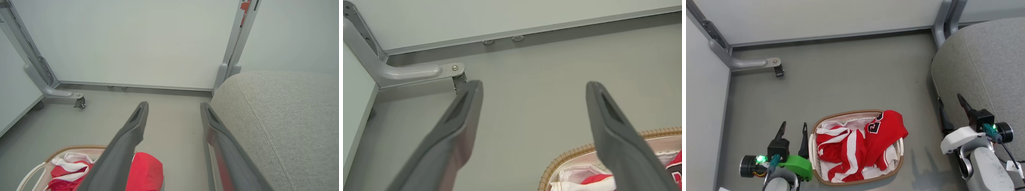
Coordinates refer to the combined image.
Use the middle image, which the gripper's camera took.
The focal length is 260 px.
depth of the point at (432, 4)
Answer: 0.626 metres from the camera.
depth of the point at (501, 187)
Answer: 0.515 metres from the camera.
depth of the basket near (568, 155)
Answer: 0.376 metres from the camera.
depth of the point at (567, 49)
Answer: 0.748 metres from the camera.
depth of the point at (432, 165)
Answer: 0.072 metres from the camera.
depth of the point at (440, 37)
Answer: 0.701 metres from the camera.
